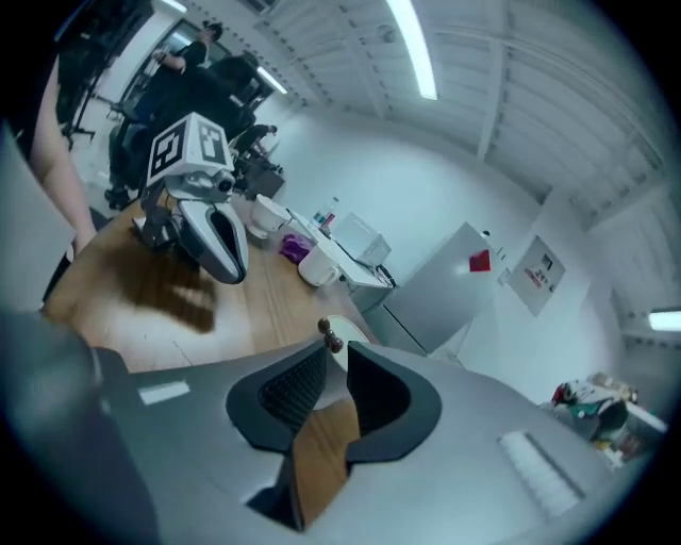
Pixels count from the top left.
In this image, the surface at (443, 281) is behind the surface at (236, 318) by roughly 765 millimetres.
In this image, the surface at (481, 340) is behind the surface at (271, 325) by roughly 782 millimetres.
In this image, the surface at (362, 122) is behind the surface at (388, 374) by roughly 2131 millimetres.
